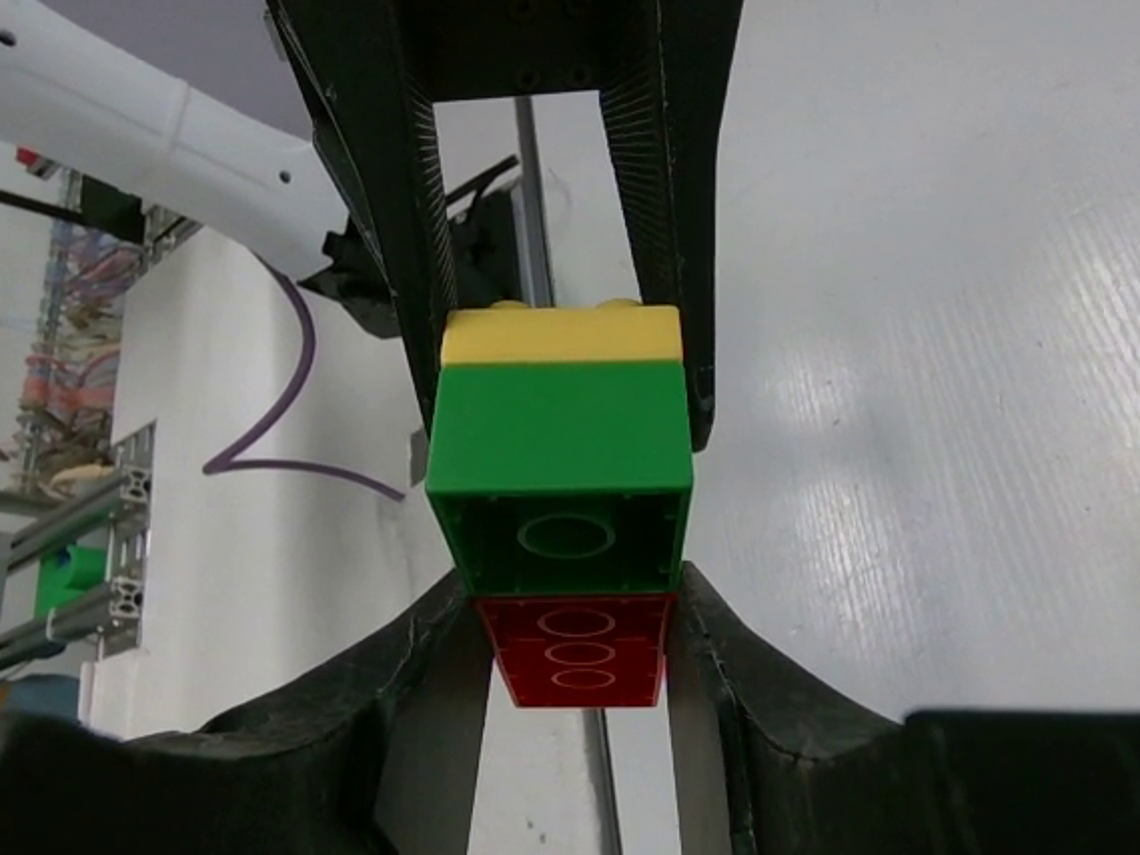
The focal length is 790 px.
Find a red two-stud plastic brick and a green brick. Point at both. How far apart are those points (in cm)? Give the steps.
Red two-stud plastic brick: pixel (572, 651), depth ~ 14.2 cm
Green brick: pixel (561, 461), depth ~ 9.3 cm
Difference across the image ~ 3.3 cm
Depth difference = 14.2 - 9.3 = 4.9 cm
Total distance = sqrt(difference across the image**2 + depth difference**2) = sqrt(3.3**2 + 4.9**2) = 5.9 cm
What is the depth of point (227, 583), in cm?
69.2
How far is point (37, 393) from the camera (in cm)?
193.4
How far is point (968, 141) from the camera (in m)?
0.403
